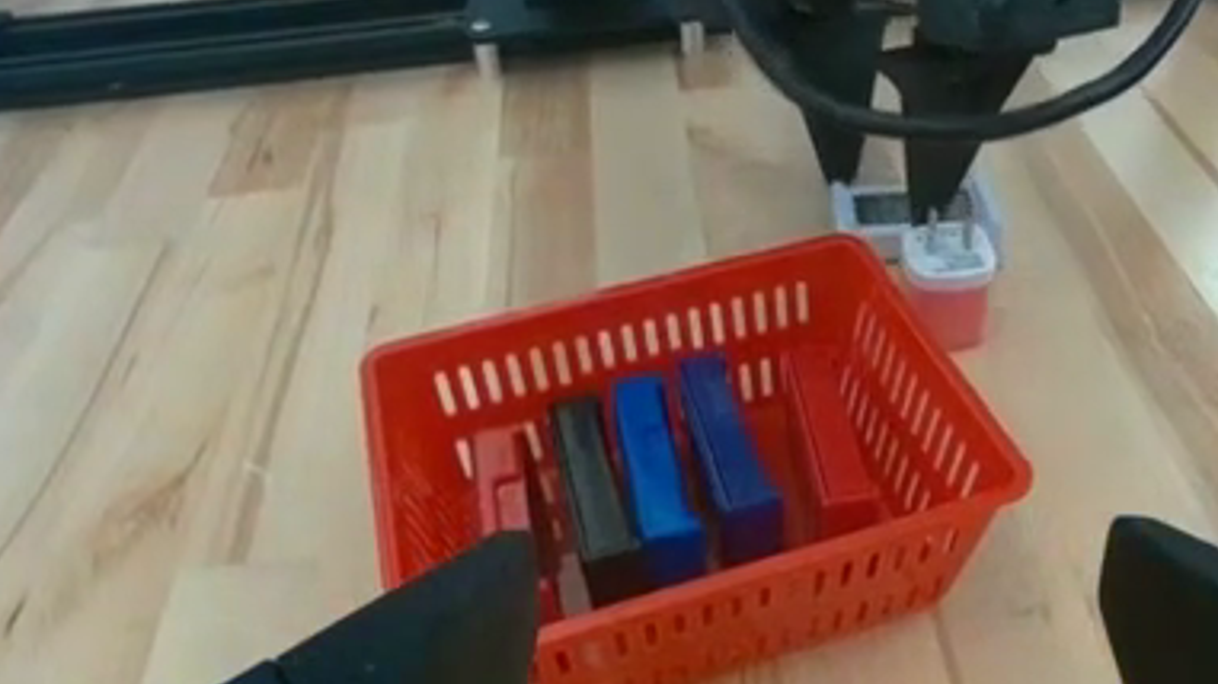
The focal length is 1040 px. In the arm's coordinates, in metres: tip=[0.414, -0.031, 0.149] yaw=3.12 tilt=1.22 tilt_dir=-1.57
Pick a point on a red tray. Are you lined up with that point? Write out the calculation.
Red tray: at (666, 644)
Where the gripper would land, going straight down: below the image
Gap right in the image ≈ -0.036 m
Gap up in the image ≈ 0.076 m
Image right, in the arm's axes = (cos(yaw), sin(yaw)) = (cos(3.12), sin(3.12)) = (-1.000, 0.022)
Image up, in the arm's axes = (-sin(yaw), cos(yaw)) = (-0.022, -1.000)
Move = gap right · image right + gap up · image up = -0.036 · (-1.000, 0.022) + 0.076 · (-0.022, -1.000) = (0.034, -0.077) m
New position = tip + move = (0.414, -0.031) + (0.034, -0.077) = (0.448, -0.108) m
Distance to move = √(0.034² + (-0.077)²) = 0.084 m
Lined up (within 0.02 m)? 0.084 ≥ 0.02, so no
